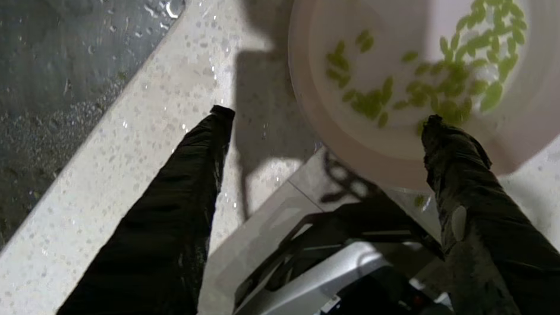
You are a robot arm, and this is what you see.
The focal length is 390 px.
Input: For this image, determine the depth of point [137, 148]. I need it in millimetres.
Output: 233 mm.
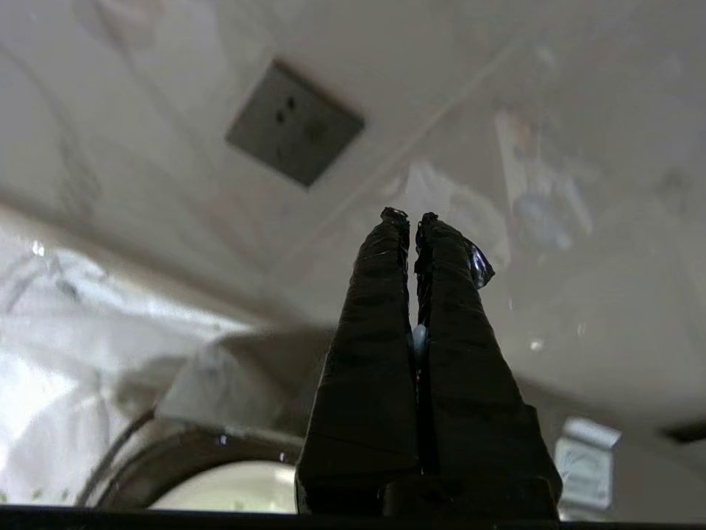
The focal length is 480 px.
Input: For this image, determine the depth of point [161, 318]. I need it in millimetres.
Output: 546 mm.
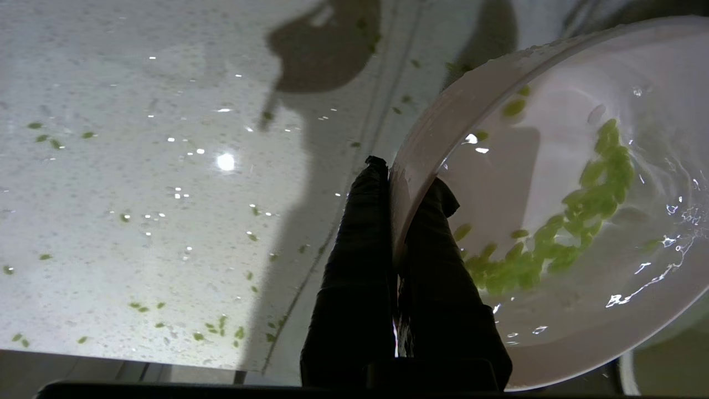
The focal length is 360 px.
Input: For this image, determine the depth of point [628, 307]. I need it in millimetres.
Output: 184 mm.
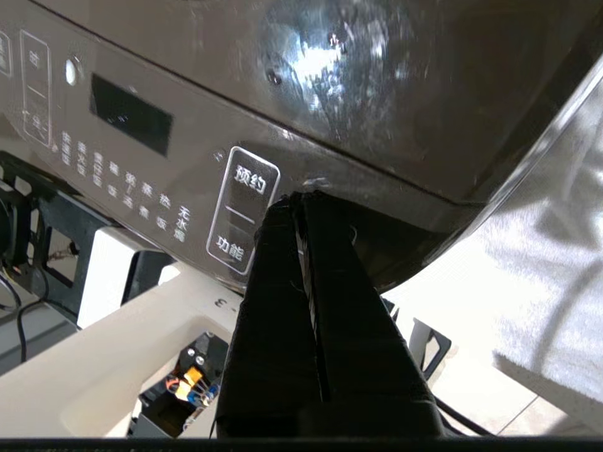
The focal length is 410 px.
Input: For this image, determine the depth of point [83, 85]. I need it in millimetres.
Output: 161 mm.
